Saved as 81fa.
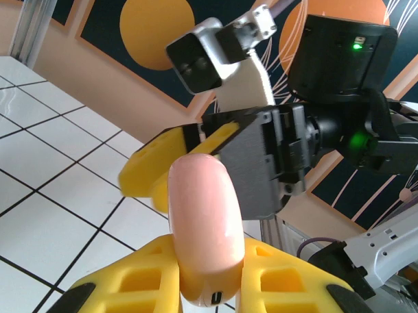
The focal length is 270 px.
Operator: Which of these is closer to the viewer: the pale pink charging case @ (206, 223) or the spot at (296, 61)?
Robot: The pale pink charging case @ (206, 223).
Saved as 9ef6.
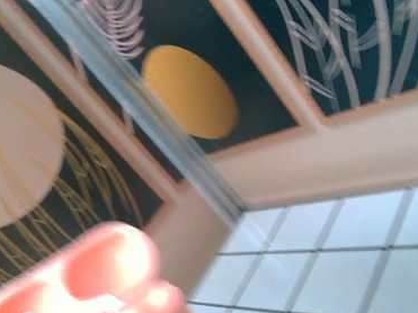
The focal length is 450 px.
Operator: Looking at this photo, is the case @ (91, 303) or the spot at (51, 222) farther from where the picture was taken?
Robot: The spot at (51, 222).
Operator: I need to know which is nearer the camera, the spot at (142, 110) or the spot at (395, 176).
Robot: The spot at (395, 176).
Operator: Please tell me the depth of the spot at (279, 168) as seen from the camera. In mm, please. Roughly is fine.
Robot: ~742 mm.
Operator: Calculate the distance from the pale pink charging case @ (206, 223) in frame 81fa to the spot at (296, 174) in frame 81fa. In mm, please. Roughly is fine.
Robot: ~119 mm.
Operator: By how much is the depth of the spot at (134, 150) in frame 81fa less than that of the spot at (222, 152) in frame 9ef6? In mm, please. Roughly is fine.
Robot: 197 mm.
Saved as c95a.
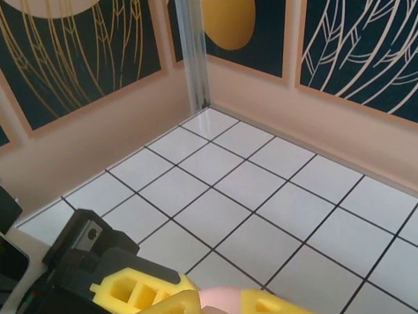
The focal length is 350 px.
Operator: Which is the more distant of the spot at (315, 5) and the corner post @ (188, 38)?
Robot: The corner post @ (188, 38).
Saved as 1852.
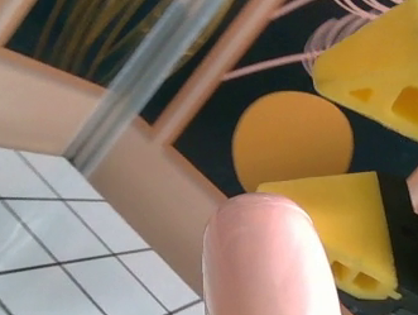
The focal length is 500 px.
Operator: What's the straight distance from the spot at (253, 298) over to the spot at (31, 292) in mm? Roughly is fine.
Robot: ~430 mm.
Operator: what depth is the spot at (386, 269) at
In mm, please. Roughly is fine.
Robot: ~181 mm.
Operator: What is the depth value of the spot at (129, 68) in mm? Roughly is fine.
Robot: ~797 mm.
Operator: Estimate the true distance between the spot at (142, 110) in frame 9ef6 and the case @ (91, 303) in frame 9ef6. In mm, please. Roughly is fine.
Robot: ~668 mm.
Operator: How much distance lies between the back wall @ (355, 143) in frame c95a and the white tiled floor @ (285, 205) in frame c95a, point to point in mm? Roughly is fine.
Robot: ~195 mm.
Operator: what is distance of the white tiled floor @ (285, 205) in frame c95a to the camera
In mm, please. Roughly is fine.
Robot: ~591 mm.
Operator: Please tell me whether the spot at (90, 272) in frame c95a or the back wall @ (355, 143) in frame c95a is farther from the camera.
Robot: The back wall @ (355, 143) in frame c95a.
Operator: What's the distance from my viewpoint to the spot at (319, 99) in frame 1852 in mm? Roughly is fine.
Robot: ~713 mm.
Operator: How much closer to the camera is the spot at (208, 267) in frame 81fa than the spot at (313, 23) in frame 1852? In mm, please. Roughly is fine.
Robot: 657 mm.
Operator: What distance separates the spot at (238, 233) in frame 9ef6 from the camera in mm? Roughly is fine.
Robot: ~765 mm.
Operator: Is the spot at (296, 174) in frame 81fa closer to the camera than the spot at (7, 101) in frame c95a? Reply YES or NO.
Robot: YES.
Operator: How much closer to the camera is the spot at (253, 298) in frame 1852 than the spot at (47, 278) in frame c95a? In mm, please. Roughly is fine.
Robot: 92 mm.
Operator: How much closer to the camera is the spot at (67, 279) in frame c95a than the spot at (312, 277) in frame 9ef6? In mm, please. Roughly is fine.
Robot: 408 mm.
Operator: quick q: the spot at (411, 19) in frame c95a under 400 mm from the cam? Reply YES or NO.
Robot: NO.
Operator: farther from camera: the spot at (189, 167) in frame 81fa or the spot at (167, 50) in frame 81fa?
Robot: The spot at (167, 50) in frame 81fa.
